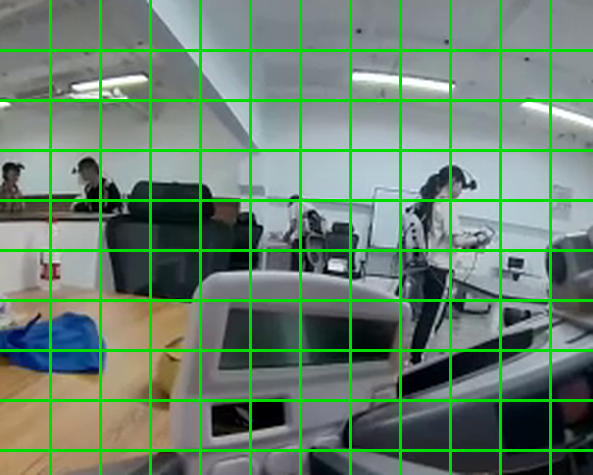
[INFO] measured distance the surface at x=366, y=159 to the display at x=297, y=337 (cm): 493.4
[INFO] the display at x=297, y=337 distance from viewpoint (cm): 10.5
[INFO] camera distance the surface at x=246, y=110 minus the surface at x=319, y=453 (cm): 359.7
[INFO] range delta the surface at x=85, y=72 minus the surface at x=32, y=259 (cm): 319.3
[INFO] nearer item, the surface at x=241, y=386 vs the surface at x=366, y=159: surface at x=241, y=386
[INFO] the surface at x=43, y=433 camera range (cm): 25.6
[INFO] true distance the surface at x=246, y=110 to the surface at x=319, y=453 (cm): 393.3
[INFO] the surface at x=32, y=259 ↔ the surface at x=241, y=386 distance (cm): 105.8
